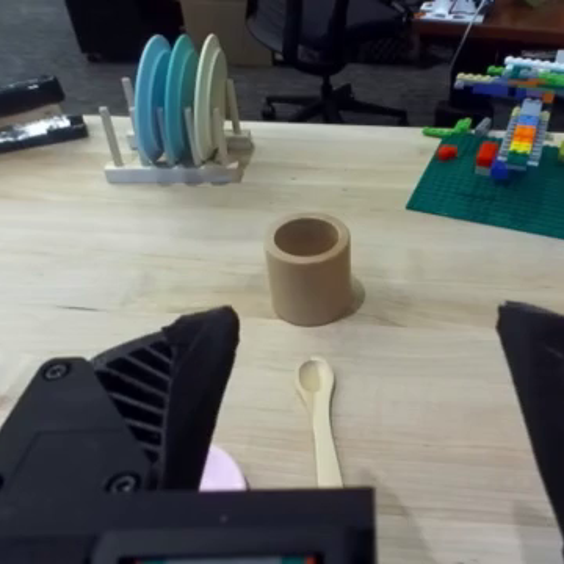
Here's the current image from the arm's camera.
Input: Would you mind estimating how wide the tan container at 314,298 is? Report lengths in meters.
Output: About 0.054 meters.
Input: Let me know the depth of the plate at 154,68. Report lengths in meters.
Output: About 0.490 meters.
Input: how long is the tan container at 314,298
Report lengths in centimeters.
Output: About 7.9 centimeters.
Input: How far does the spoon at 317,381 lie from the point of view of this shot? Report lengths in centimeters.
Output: About 36.4 centimeters.
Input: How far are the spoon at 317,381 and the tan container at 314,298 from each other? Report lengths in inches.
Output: About 2.2 inches.
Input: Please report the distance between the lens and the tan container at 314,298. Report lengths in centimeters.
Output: About 38.5 centimeters.
